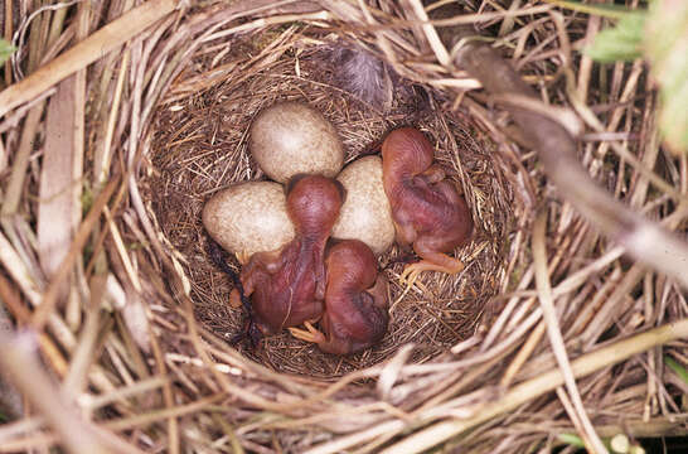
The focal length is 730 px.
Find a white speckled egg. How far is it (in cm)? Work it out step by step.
Position in the image: (366, 206)
Opposite edges: (359, 159), (376, 254)
Size in the image = √((376 − 359)² + (254 − 159)²) = 97 px
Physical size ≈ 1.7 cm
Depth = focal length × physical size ÷ size in the image = 730 × 1.7 ÷ 97 = 12.8 cm
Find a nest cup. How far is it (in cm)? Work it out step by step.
Position in the image: (359, 126)
Opposite edges: (173, 83), (493, 295)
Size in the image = √((493 − 173)² + (295 − 83)²) = 384 px
Physical size ≈ 6.7 cm
Depth = focal length × physical size ÷ size in the image = 730 × 6.7 ÷ 384 = 12.7 cm
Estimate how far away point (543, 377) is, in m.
0.10
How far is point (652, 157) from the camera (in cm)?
9.5
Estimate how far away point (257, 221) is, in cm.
12.5
